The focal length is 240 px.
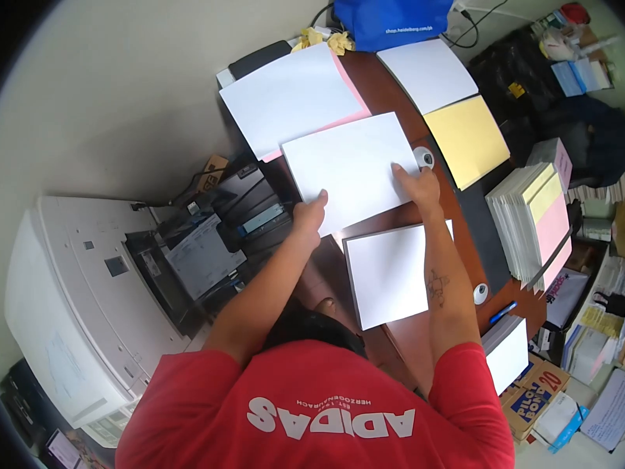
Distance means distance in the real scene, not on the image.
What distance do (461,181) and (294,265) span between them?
1.603ft

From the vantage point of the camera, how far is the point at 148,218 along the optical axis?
2.604 feet

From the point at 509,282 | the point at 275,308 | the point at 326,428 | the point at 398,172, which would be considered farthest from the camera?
the point at 509,282

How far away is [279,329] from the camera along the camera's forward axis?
50.7 centimetres

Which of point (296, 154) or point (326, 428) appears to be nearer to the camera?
point (326, 428)

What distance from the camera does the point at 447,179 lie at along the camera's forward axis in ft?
1.817

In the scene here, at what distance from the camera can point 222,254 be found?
2.769 ft

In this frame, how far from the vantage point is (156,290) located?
658mm

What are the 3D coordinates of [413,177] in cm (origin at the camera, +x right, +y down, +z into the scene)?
(20.8, -12.2, 45.9)

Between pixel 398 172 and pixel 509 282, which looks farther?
pixel 509 282

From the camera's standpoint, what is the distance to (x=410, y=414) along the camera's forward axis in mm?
194

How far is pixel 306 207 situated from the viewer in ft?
1.451

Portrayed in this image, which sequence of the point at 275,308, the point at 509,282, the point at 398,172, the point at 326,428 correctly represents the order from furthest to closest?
the point at 509,282 > the point at 398,172 > the point at 275,308 > the point at 326,428

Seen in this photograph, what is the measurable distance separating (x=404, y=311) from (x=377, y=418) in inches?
14.16

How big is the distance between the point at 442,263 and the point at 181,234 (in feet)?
2.818

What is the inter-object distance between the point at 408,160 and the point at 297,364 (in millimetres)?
477

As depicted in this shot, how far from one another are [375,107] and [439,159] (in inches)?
8.44

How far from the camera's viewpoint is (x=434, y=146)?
53.6cm

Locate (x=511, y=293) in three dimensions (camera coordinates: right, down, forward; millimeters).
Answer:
(681, 198, 594)

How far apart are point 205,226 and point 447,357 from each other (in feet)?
2.784

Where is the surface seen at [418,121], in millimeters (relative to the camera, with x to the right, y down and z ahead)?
(268, -298, 526)

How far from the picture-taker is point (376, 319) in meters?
0.521
